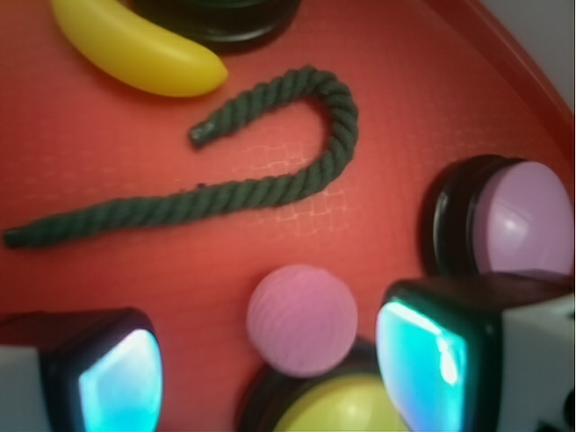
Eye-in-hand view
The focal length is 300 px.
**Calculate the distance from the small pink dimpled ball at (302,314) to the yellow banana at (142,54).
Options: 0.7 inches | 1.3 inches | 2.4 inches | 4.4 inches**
4.4 inches

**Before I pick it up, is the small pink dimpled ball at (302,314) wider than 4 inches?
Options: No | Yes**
No

